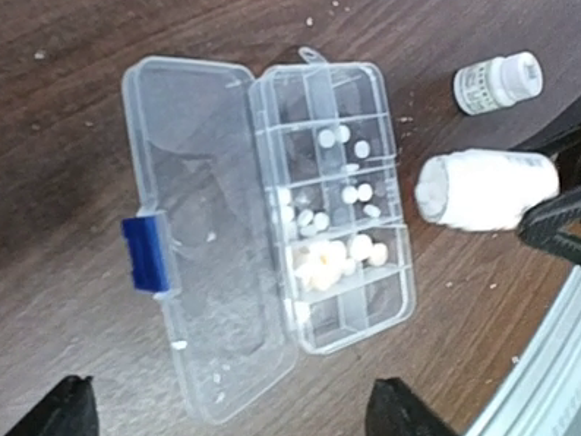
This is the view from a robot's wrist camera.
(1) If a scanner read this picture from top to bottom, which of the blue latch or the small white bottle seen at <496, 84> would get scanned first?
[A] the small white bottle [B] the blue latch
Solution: A
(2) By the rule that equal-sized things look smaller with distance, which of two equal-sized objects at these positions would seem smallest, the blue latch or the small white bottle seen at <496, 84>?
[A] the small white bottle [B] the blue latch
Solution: A
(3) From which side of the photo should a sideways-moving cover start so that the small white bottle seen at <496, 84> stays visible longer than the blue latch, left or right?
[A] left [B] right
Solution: A
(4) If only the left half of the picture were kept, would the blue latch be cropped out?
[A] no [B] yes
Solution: A
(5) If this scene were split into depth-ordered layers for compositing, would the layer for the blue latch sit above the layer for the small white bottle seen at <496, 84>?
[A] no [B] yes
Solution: B
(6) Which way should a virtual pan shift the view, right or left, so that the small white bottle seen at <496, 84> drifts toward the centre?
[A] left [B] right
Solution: B
